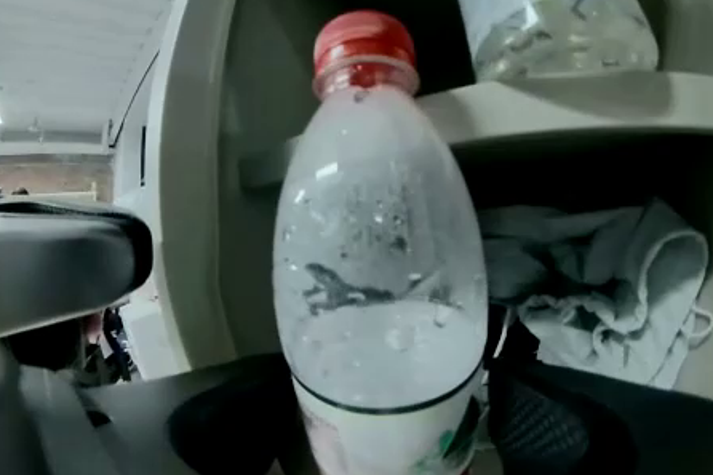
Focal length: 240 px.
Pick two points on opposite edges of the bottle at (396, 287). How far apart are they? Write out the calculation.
True size ~ 5.4 cm
Endpoints: (276, 299), (484, 279)
Size in pixels = sqrt((484 - 276)**2 + (299 - 279)**2) = 209 px
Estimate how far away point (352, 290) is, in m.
0.049
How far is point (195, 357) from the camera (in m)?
0.084
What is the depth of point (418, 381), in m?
0.049
